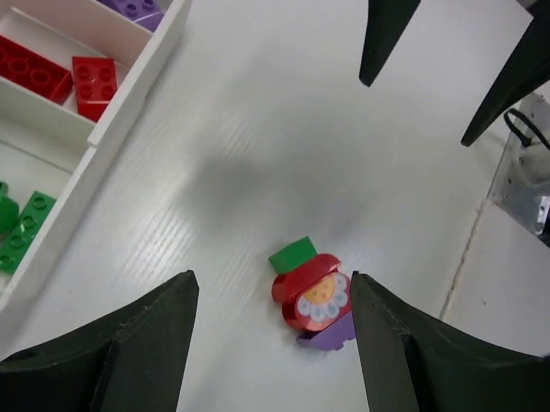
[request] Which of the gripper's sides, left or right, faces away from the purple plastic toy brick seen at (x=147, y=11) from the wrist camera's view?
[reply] right
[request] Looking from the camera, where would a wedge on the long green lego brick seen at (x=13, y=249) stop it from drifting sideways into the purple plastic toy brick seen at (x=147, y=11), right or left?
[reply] right
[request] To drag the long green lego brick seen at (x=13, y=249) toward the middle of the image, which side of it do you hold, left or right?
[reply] right
